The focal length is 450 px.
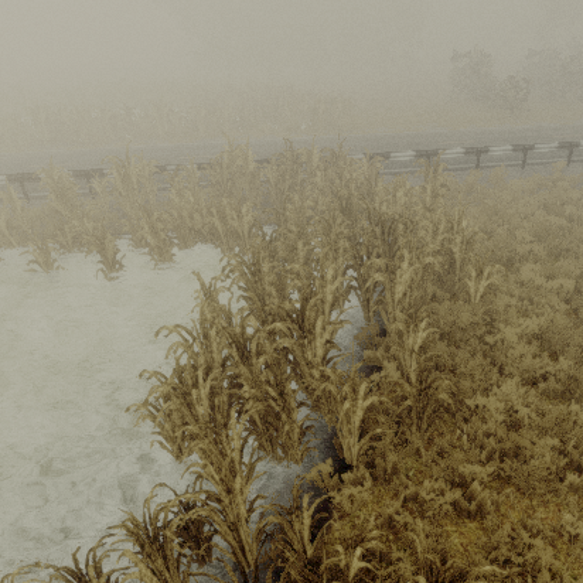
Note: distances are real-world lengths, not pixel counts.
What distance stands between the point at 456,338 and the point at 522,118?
25009 mm

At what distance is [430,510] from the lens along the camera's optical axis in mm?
5079

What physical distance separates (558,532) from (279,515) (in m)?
3.34

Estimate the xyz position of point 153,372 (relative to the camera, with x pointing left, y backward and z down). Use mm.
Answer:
(1749, -5998, 1071)

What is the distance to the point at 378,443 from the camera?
18.5 ft

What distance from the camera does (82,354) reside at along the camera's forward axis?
9.73m

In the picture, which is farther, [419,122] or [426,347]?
[419,122]

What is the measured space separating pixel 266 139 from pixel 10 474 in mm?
19949

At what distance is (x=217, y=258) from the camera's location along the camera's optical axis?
43.8ft

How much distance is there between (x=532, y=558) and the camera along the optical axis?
4427mm

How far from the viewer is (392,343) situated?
24.6 ft

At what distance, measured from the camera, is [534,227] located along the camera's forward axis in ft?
37.6

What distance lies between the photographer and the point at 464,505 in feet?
16.5

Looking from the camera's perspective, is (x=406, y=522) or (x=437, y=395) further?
(x=437, y=395)

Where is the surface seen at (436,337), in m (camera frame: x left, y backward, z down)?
(-2.55, -7.63, 0.81)

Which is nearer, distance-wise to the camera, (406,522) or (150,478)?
(406,522)

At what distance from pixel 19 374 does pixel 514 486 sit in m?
9.05

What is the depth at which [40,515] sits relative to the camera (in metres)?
6.17

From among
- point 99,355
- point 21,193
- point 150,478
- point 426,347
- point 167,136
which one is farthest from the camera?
point 167,136

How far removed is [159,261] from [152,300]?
115cm

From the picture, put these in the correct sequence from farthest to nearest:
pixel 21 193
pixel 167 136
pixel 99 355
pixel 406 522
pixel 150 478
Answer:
pixel 167 136
pixel 21 193
pixel 99 355
pixel 150 478
pixel 406 522
